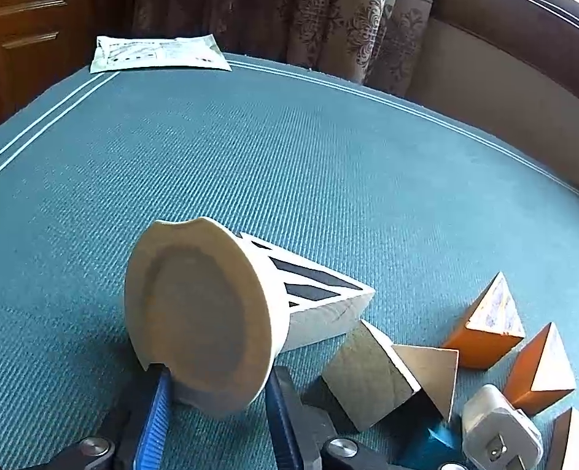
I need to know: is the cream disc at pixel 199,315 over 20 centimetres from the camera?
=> No.
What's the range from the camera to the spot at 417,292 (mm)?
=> 192 millimetres.
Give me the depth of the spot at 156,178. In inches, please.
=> 8.2 inches.
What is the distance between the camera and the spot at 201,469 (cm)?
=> 10.3 centimetres.
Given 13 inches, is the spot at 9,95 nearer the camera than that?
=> No.
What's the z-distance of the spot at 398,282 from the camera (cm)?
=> 19.3 centimetres.
